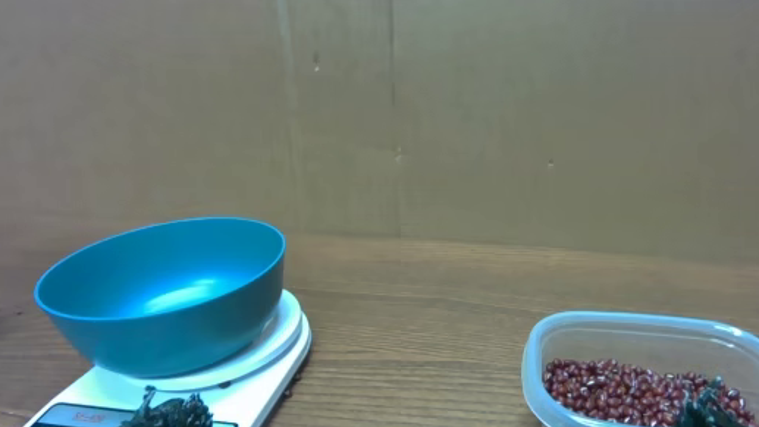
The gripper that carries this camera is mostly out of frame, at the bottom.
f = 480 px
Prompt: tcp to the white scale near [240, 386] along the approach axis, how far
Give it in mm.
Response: 201 mm forward.

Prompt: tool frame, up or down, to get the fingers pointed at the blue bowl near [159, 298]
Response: In the end effector's frame, the vertical direction toward the blue bowl near [159, 298] is down.

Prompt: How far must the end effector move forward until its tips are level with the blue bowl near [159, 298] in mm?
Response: The blue bowl: 285 mm.

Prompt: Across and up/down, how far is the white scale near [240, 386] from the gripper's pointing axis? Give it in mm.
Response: Move 150 mm to the left and 163 mm down.

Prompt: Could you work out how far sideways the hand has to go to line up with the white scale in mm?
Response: From here, 150 mm to the left.

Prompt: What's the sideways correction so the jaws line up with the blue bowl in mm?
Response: I'd say 250 mm to the left.

